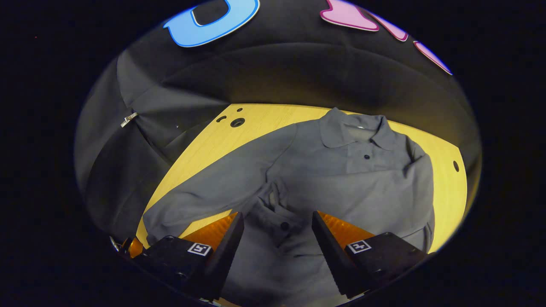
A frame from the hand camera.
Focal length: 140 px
> Along the viewing direction, how far away is the wooden counter at (204, 145) (cm)? Tell me briefly.
About 41.1 cm.
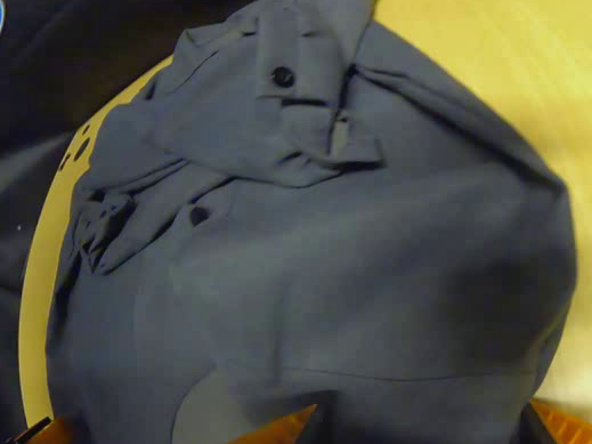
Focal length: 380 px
> Along the viewing direction, how far away is the spot at pixel (191, 416) (cm)? Tell me briefly.
About 19.9 cm.
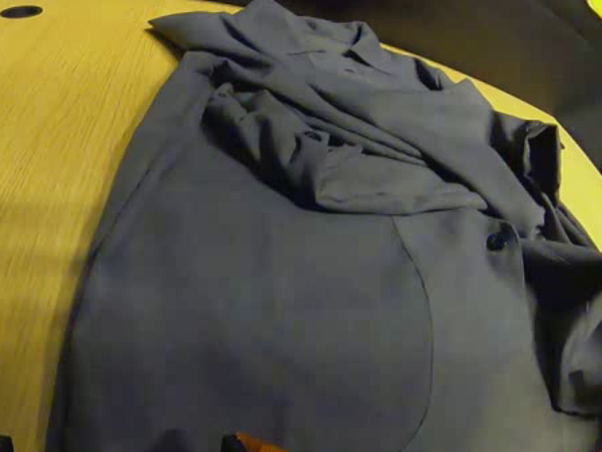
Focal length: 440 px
> Along the viewing direction, how far away is the grey garment at (285, 299) (cm)? Tell me briefly.
About 22.2 cm.
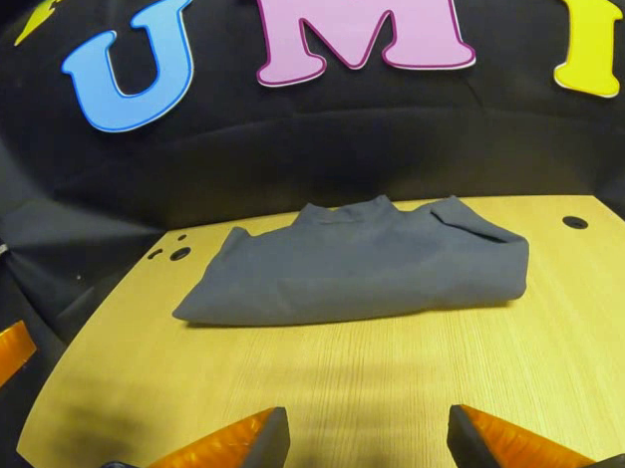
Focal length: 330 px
> Along the viewing direction, how far away is the spot at pixel (363, 373) (cm)? Tell me briefly.
About 31.7 cm.
